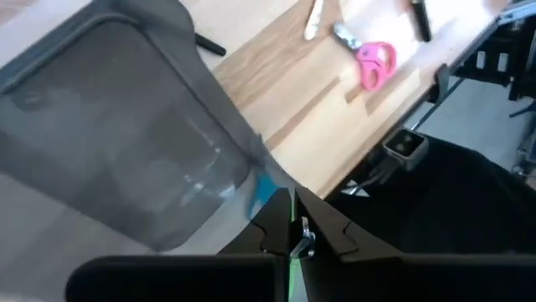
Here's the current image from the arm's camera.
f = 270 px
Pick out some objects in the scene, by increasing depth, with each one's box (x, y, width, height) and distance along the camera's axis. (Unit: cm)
1. black marker: [195, 33, 31, 23]; 19.7 cm
2. white utility knife: [304, 0, 20, 41]; 24.6 cm
3. black marker: [411, 0, 20, 42]; 32.6 cm
4. pink scissors: [333, 23, 64, 68]; 32.7 cm

